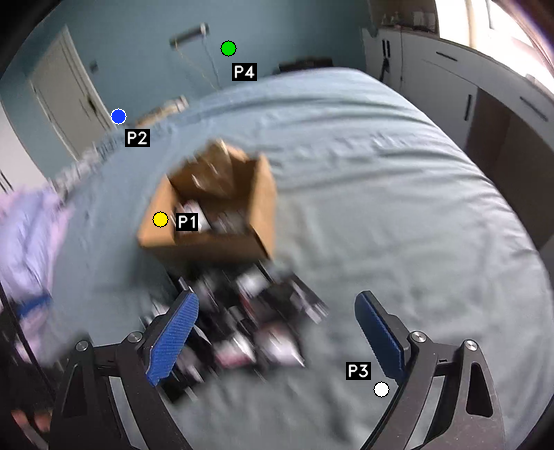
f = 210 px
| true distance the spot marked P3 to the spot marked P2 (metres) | 2.56 |
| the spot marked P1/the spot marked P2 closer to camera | spot marked P1 |
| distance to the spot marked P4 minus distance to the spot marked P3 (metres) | 1.04 |
